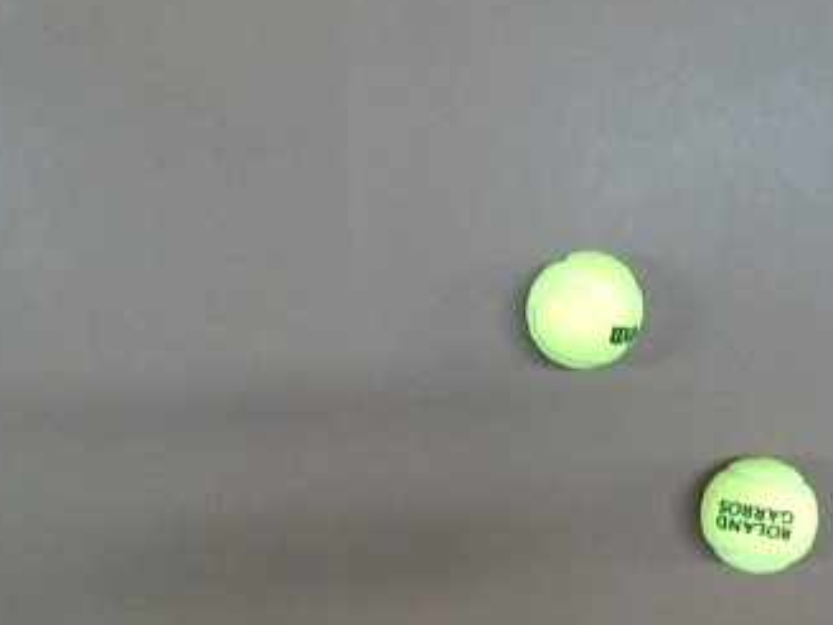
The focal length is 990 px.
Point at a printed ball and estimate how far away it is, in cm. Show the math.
Pixel: (760, 519)
Endpoints: (699, 517), (819, 517)
Apparent size = 819 - 699 = 120 px
Physical size ≈ 6.8 cm
Distance from the camera = focal length * physical size / apparent size = 990 * 6.8 / 120 = 56.1 cm
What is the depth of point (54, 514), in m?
0.647
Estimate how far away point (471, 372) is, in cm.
61.9
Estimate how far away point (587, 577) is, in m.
0.637
